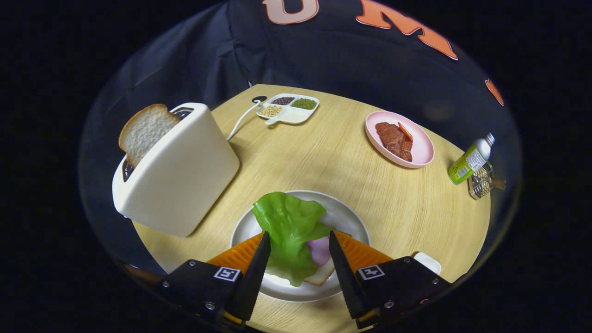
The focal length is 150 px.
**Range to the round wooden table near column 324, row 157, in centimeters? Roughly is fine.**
32 centimeters

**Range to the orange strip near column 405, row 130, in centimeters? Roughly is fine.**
30 centimeters

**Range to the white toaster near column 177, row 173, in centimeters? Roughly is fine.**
16 centimeters

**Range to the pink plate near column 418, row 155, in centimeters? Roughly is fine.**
30 centimeters

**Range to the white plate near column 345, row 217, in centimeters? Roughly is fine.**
22 centimeters

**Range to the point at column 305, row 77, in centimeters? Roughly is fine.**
65 centimeters

